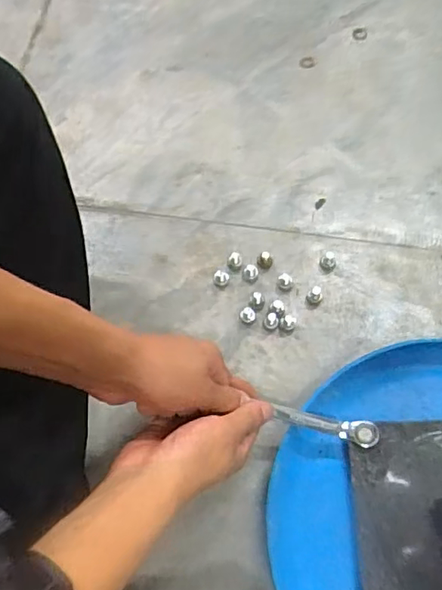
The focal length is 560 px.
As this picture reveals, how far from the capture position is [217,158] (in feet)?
1.922

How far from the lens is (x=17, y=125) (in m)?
0.375

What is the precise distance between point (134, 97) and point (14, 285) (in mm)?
373

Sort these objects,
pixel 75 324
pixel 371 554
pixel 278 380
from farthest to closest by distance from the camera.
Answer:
pixel 278 380
pixel 371 554
pixel 75 324

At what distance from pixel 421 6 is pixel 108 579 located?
68.0 cm

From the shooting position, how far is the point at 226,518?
43.7cm

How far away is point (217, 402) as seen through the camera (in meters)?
0.395

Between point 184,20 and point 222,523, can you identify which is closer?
point 222,523

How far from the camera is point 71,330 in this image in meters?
0.322

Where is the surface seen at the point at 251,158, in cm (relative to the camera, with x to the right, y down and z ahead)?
(3.2, -13.8, 58.8)

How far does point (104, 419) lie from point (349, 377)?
0.689 ft

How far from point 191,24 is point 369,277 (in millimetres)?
365

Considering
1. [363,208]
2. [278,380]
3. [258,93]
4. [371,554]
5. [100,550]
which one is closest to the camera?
[100,550]

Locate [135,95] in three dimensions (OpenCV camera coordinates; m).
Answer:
(-0.092, -0.213, 0.625)

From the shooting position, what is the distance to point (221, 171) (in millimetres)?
579

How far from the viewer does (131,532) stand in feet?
1.004

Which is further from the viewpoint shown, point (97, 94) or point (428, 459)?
point (97, 94)

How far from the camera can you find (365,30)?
0.662 meters

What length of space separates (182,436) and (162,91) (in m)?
0.409

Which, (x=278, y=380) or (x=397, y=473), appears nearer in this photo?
(x=397, y=473)

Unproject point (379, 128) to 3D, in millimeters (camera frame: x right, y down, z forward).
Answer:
(165, -171, 599)

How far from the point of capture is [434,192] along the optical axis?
0.566m

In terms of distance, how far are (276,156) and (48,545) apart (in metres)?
0.431
